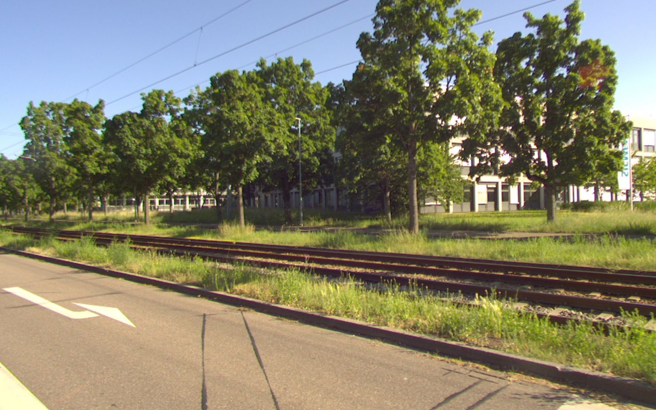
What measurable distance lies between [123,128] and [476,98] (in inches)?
981

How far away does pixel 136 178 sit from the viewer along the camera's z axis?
3163cm

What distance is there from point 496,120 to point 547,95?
15476mm

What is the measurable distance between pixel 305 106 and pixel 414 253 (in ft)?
104

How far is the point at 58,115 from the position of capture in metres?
50.8

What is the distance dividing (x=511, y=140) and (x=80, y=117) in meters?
34.7

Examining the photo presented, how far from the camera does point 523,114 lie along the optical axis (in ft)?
89.2

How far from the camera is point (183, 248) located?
790 inches

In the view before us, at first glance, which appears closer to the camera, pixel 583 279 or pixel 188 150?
pixel 583 279

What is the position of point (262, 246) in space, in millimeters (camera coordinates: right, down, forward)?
(-2720, 1690, 20039)

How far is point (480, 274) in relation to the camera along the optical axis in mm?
10258

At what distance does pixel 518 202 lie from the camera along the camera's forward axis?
53100 mm

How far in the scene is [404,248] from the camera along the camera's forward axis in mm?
15518

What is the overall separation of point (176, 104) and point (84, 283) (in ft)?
84.1

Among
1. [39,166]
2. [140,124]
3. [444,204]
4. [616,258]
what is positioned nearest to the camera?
[616,258]

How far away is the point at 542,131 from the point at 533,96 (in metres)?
2.68

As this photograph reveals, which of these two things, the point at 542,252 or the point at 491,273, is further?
the point at 542,252

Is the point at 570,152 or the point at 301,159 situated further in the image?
the point at 301,159

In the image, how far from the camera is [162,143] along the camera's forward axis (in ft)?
106

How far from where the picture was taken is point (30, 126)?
154 ft

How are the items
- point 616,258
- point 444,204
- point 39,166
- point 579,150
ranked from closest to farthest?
point 616,258 < point 579,150 < point 444,204 < point 39,166

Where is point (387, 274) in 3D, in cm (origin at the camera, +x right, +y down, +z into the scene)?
(143, 160, 1113)

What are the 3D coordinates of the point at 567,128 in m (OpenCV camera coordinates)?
(12.73, -3.95, 24.25)
